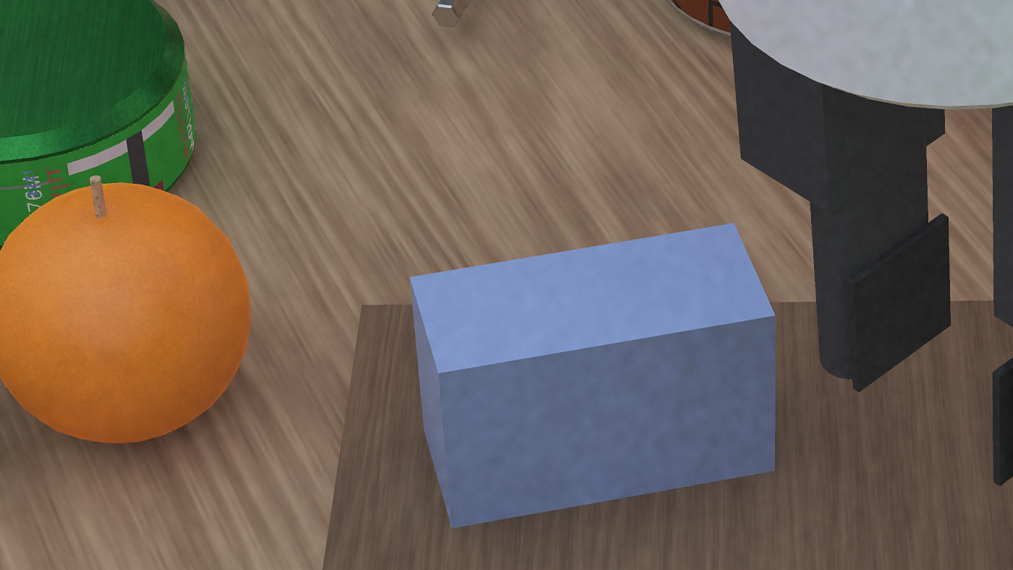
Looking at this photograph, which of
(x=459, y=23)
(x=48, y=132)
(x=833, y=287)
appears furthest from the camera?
(x=459, y=23)

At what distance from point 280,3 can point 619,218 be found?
0.141 metres

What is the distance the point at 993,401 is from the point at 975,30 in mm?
96

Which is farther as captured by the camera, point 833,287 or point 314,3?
point 314,3

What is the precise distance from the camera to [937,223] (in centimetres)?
53.3

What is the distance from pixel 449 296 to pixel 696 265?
0.181 ft

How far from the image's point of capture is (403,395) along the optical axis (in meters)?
0.710

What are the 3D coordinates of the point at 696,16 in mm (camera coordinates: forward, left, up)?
(822, -52, 73)

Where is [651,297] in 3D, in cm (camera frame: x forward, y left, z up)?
(66.2, -3.2, -0.3)

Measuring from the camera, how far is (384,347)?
72.5 cm

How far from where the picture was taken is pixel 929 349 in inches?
28.08

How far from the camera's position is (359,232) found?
763mm

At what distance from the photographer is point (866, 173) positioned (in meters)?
0.514

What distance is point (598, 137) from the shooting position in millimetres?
790

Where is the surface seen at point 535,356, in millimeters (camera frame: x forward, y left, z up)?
(648, -6, -15)

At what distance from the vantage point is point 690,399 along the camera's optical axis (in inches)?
26.16

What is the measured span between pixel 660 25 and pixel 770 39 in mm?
379

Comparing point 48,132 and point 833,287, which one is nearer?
point 833,287

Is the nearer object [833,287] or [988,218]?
[833,287]

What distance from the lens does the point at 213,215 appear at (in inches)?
30.39

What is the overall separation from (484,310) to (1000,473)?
171 mm

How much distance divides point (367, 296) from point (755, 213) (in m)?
0.101

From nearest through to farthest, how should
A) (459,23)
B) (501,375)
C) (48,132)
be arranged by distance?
(501,375) → (48,132) → (459,23)
